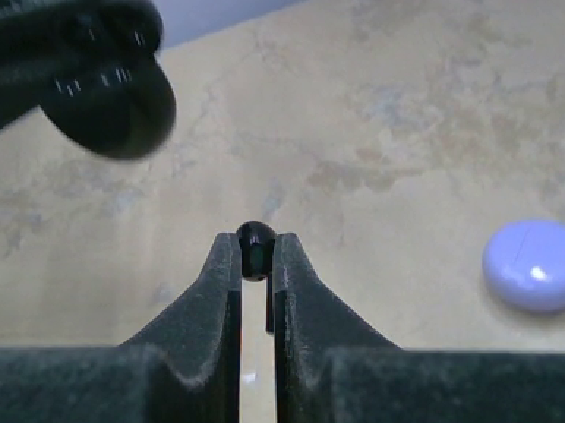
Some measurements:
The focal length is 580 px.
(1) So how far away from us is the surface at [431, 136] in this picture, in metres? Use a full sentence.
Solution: In camera coordinates, the surface at [431, 136] has a depth of 0.384 metres.
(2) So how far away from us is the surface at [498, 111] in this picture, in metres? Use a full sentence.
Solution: In camera coordinates, the surface at [498, 111] has a depth of 0.385 metres.
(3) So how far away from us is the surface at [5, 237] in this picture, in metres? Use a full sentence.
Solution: In camera coordinates, the surface at [5, 237] has a depth of 0.436 metres.
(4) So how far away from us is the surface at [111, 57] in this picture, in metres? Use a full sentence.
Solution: In camera coordinates, the surface at [111, 57] has a depth of 0.175 metres.
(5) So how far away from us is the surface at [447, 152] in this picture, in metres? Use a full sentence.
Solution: In camera coordinates, the surface at [447, 152] has a depth of 0.370 metres.
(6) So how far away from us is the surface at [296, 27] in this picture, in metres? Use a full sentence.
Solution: In camera coordinates, the surface at [296, 27] has a depth of 0.552 metres.
